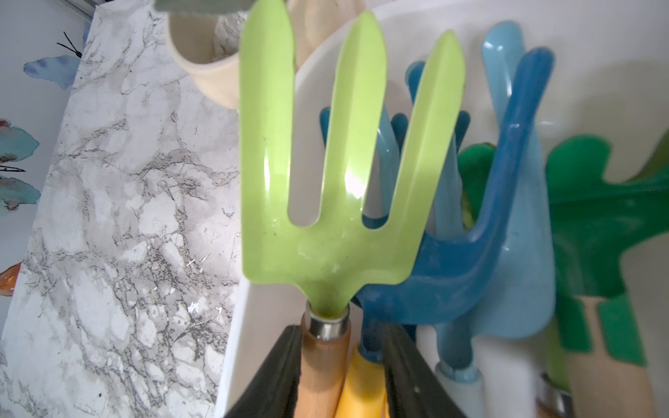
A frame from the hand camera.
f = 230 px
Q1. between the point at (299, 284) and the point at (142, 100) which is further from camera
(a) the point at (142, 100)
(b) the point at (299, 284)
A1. a

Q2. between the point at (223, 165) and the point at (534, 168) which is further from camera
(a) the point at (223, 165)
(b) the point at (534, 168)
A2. a

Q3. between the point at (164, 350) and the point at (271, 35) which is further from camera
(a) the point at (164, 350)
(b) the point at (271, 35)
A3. a

